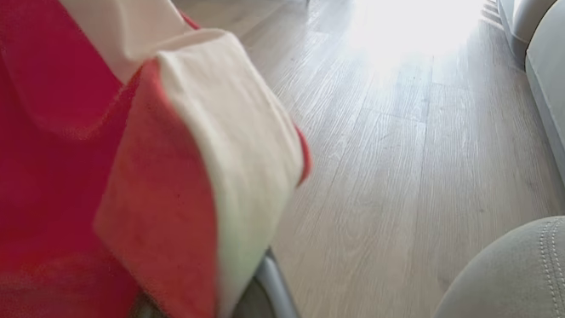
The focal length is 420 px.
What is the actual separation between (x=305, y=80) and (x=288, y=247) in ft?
2.414

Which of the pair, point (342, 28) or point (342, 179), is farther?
point (342, 28)

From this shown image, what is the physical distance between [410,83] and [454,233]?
0.688 metres

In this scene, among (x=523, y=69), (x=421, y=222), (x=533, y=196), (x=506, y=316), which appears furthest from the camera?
(x=523, y=69)

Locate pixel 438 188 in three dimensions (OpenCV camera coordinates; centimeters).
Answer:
(33.9, 6.3, 102.3)

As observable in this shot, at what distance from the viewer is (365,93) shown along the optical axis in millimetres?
1382

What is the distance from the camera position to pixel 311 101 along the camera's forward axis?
129.5 centimetres

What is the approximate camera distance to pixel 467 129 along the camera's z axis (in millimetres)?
1263

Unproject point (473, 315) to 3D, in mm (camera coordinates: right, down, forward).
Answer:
(175, 144, 445)

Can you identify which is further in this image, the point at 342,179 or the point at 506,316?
the point at 342,179

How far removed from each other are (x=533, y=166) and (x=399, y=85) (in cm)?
45.8

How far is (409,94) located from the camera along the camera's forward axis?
1403mm

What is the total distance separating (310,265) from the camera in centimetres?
78.8

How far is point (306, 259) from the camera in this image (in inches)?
31.35

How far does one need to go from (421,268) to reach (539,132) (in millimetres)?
710

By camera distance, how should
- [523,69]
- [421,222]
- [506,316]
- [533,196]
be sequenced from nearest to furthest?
[506,316], [421,222], [533,196], [523,69]

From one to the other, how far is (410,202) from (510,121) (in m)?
0.554

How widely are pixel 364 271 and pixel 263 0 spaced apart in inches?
67.29

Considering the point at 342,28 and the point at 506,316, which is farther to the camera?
the point at 342,28

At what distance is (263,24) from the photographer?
1847 millimetres

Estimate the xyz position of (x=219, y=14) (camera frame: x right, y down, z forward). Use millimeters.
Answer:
(-288, -673, 1920)

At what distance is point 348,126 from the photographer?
1196mm

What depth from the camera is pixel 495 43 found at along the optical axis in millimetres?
1906
